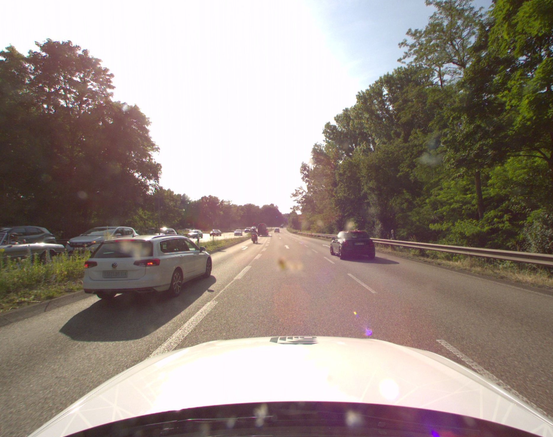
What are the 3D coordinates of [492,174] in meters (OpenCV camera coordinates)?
(15.48, -3.08, 19.86)

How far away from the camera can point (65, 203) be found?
32.7 m

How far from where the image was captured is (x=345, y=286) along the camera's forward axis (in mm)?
7464

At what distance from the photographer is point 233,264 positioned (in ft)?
42.2

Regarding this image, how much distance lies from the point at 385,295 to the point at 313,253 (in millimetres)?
11432

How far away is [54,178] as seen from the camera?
2820 centimetres

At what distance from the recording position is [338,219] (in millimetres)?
42296

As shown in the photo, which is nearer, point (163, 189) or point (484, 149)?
point (484, 149)

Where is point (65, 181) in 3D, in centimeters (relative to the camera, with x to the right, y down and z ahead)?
(-1945, -335, 2766)

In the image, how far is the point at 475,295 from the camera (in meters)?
6.10

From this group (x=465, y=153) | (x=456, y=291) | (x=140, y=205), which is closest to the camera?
(x=456, y=291)

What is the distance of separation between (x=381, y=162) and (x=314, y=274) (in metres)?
17.7

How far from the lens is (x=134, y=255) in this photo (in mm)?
5565

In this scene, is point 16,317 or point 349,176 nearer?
point 16,317

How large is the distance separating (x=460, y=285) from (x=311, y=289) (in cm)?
382

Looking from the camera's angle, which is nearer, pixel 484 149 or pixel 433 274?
pixel 433 274

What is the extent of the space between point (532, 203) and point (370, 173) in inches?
584

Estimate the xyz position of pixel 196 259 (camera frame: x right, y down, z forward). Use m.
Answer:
(-2.29, 1.18, 8.45)

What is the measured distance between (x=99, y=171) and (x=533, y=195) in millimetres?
33260

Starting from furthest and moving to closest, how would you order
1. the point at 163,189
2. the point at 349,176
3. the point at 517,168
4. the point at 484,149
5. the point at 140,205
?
the point at 163,189 → the point at 140,205 → the point at 349,176 → the point at 517,168 → the point at 484,149

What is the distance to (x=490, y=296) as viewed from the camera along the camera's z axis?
5.98 metres

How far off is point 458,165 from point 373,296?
732cm

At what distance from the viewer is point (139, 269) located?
5497 mm
